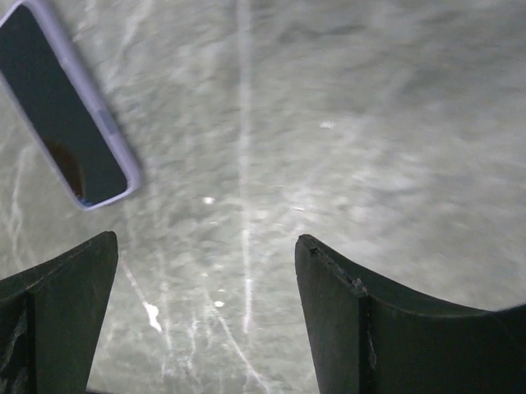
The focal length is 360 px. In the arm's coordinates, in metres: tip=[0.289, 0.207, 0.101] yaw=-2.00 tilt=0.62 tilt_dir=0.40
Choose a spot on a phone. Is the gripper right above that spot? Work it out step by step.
Phone: at (33, 55)
Where the gripper would land: (279, 167)
Offset right in the image ≈ -0.183 m
Offset up in the image ≈ 0.060 m
Image right, in the arm's axes = (cos(yaw), sin(yaw)) = (cos(-2.00), sin(-2.00)) = (-0.416, -0.909)
Image up, in the arm's axes = (-sin(yaw), cos(yaw)) = (0.909, -0.416)
Move = offset right × image right + offset up × image up = -0.183 × (-0.416, -0.909) + 0.060 × (0.909, -0.416) = (0.131, 0.141) m
New position = tip + move = (0.289, 0.207) + (0.131, 0.141) = (0.420, 0.348) m
Distance to move = √(0.131² + 0.141²) = 0.192 m
Lined up (within 0.02 m)? 0.192 ≥ 0.02, so no
